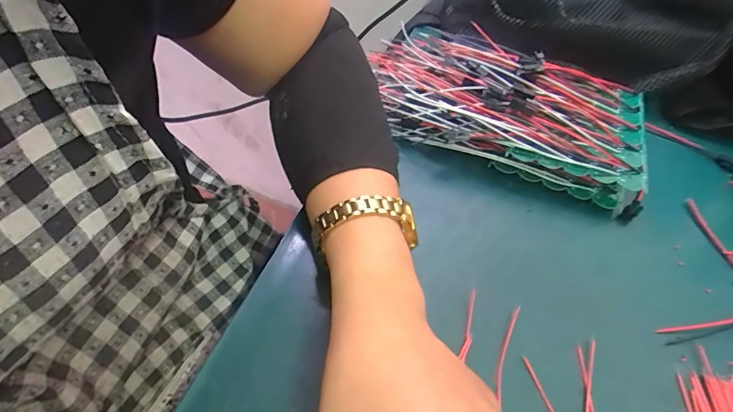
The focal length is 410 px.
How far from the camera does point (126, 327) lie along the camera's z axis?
0.23 meters

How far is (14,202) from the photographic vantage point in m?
0.13

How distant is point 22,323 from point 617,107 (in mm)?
379

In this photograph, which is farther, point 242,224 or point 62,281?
point 242,224

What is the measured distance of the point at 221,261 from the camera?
0.31 meters

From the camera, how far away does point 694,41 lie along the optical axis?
0.34 meters

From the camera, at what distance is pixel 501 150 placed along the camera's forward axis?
0.976 feet

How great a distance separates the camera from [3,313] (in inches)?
5.40

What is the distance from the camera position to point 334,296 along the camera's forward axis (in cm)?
20.2

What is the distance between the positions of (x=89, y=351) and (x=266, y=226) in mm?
185

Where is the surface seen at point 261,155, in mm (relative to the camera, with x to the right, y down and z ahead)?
(-253, -122, 983)

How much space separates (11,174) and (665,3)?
1.476 ft

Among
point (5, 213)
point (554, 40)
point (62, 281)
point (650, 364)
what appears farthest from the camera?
point (554, 40)

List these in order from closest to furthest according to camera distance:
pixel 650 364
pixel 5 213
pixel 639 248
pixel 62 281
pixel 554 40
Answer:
pixel 5 213
pixel 62 281
pixel 650 364
pixel 639 248
pixel 554 40

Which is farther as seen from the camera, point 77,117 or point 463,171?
point 463,171

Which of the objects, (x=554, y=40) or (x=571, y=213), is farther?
(x=554, y=40)

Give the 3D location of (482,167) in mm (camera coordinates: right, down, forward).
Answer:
(88, -29, 310)

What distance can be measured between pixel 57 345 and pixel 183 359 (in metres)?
0.08

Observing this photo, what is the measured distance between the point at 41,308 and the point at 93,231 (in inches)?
1.25

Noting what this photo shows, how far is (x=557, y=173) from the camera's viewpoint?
293 millimetres

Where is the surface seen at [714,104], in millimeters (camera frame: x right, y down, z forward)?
(282, -83, 330)

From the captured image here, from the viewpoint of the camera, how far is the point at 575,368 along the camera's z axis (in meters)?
0.23

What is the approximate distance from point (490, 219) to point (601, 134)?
0.10 meters
